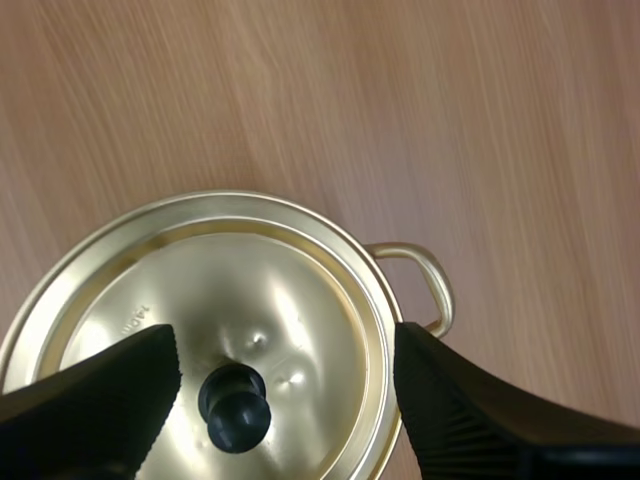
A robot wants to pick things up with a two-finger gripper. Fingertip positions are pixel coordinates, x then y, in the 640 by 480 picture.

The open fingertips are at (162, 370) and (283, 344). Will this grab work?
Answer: No

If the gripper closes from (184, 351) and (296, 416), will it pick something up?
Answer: Yes

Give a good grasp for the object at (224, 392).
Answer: [[170, 413], [288, 384]]

